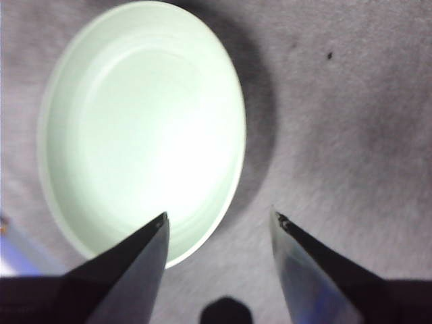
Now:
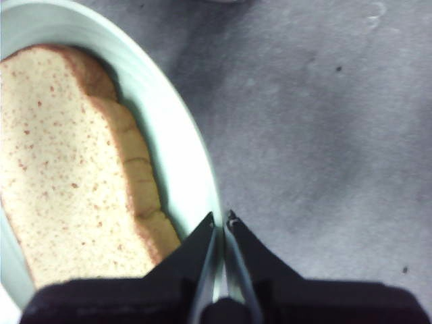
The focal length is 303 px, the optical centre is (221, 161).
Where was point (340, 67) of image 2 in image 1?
[332, 54]
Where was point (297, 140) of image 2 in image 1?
[277, 155]
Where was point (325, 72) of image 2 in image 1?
[312, 62]
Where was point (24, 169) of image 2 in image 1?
out of view
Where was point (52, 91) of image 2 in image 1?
out of view
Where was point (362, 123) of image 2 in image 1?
[363, 132]
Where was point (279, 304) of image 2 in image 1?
on the gripper
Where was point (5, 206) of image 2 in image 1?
out of view
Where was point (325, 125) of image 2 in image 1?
[313, 136]
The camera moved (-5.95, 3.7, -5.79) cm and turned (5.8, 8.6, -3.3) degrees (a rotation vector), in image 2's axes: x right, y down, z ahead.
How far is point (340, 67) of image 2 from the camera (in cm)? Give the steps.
Same point in image 1: (332, 54)
Lens distortion: small
Corrected for the turn = (332, 54) rotated by (-5.8, -8.6, 3.3) degrees = (285, 96)
Parallax in x = 285 - 340 = -55 px
Pixels from centre = 285 - 221 = 64 px
Depth = (focal length · move right - pixels from centre · move ahead) / parallax = (303 · (-5.95) - 64 · (-5.79)) / (-55) = (-1802.85 - (-370.56)) / (-55) = -1432.29 / (-55) = 26.0 cm
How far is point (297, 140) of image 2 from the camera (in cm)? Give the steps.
Same point in image 1: (277, 155)
Lens distortion: small
Corrected for the turn = (277, 155) rotated by (-5.8, -8.6, 3.3) degrees = (230, 188)
Parallax in x = 230 - 297 = -67 px
Pixels from centre = 230 - 221 = 9 px
Depth = (focal length · move right - pixels from centre · move ahead) / parallax = (303 · (-5.95) - 9 · (-5.79)) / (-67) = (-1802.85 - (-52.11)) / (-67) = -1750.74 / (-67) = 26.1 cm
